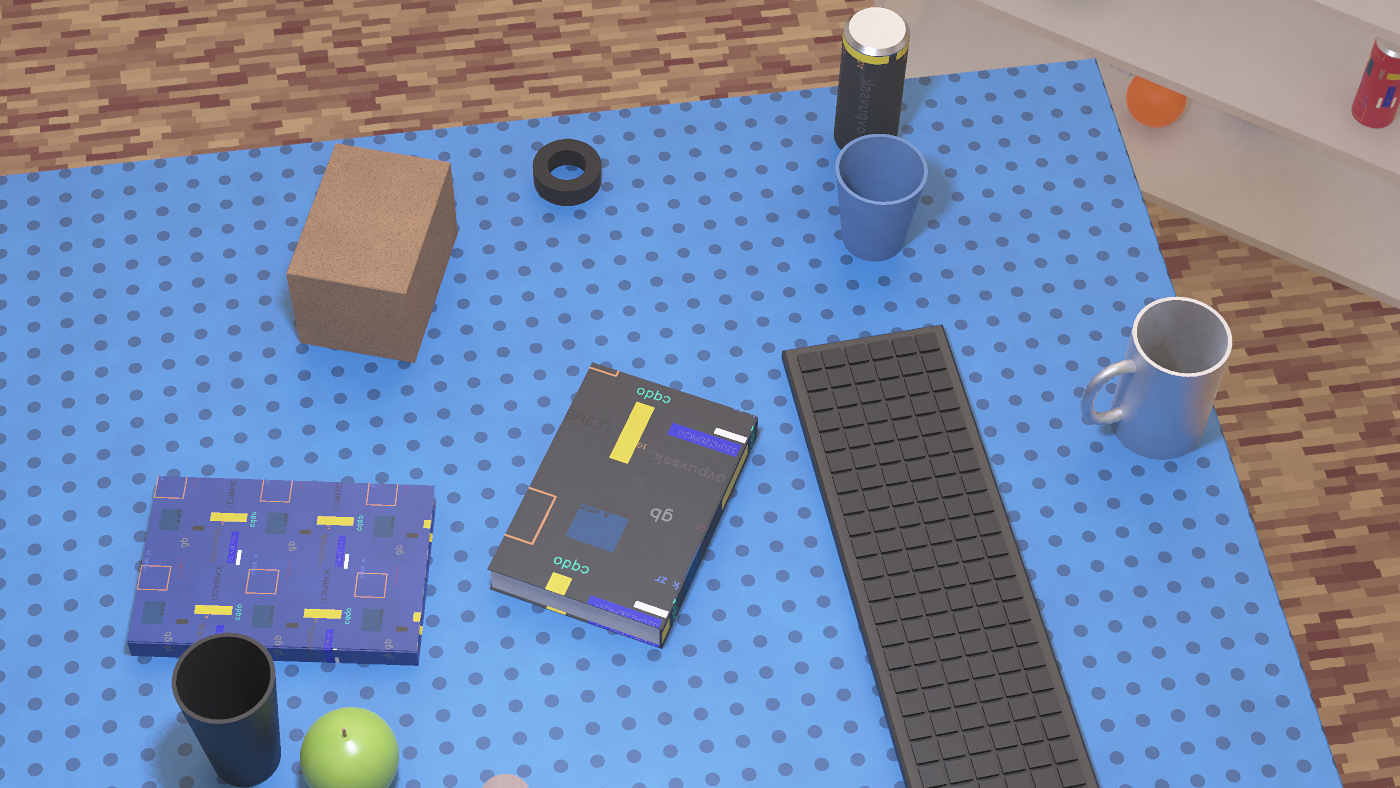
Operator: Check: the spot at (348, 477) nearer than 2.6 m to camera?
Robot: Yes
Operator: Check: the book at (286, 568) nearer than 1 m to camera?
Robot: No
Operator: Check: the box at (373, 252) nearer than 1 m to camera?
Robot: No
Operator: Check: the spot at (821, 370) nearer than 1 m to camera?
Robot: No
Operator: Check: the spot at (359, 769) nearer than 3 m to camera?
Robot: Yes
